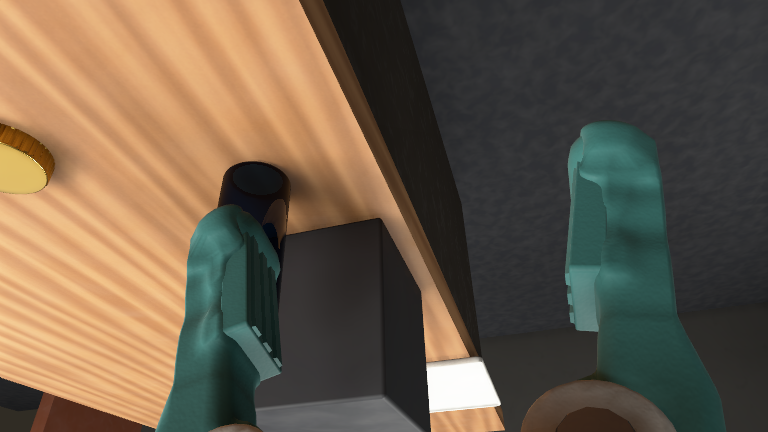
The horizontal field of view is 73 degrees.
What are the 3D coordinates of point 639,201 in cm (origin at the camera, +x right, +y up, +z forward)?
(4.5, 0.3, 9.1)

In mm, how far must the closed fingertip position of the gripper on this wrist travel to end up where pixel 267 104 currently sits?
300

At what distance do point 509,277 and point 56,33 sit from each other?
2175 mm

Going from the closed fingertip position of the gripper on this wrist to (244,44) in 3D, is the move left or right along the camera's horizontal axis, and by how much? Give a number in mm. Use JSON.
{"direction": "left", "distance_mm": 101}

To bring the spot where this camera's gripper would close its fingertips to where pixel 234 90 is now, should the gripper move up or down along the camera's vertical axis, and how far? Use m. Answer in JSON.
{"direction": "up", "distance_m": 0.090}

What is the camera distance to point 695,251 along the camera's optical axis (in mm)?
2175

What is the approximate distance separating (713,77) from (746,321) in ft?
5.792

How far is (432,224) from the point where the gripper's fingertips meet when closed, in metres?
0.829

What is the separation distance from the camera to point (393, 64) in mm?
845

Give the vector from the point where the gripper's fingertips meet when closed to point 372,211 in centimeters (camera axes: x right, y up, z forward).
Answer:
(-1.8, 0.1, 39.4)

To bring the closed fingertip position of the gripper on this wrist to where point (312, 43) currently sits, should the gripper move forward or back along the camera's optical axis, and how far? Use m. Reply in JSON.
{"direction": "forward", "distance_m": 0.228}

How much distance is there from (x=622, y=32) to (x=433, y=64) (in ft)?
1.529

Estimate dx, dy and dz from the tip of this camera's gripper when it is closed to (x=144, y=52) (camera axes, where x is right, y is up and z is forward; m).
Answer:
(-0.170, 0.108, 0.231)

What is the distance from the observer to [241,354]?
0.318ft

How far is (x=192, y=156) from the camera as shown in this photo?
0.443 m

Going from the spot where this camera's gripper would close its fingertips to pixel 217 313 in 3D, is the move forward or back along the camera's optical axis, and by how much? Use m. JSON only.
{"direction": "back", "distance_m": 0.024}

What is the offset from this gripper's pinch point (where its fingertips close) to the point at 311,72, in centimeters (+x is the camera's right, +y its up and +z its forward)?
(-5.8, 10.0, 24.8)

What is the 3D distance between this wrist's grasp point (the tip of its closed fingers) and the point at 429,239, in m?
0.760

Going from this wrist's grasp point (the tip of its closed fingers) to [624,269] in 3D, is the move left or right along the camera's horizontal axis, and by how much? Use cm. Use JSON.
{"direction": "right", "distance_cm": 3.1}

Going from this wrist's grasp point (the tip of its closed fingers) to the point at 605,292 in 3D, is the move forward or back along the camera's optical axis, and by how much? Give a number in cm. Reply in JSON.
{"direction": "back", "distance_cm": 4.4}
